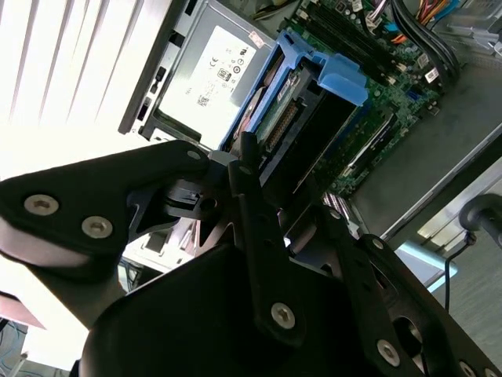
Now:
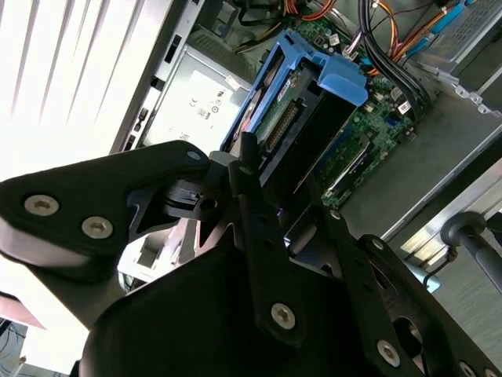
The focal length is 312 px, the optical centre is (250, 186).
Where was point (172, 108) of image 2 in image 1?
[191, 68]
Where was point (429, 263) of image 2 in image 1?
[446, 249]
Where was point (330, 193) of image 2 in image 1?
[349, 171]
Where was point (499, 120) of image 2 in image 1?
out of view
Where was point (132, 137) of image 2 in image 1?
[148, 100]
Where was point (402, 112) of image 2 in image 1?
[429, 81]
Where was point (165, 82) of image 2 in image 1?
[184, 38]
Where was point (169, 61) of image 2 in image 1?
[189, 13]
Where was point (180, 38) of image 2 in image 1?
out of view
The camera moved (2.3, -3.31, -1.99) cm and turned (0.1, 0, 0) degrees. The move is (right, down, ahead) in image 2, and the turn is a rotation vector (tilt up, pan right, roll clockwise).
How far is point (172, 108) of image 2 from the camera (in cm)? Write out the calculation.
Same point in image 1: (191, 68)
Lens distortion: small
With the camera's turn undone = (191, 68) rotated by (-0.1, 0, 0) degrees = (191, 69)
Parallax in y = 69 - 108 = -39 px
Pixels from centre = 69 - 186 = -117 px
Depth = (focal length × move down - pixels from centre × move ahead) / parallax = (312 × (-3.31) - (-117) × (-1.99)) / (-39) = (-1032.72 - 232.83) / (-39) = -1265.55 / (-39) = 32.4 cm
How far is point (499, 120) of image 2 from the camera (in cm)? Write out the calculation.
Same point in image 1: out of view, so can't triangulate
Estimated depth ≈ 32.2 cm
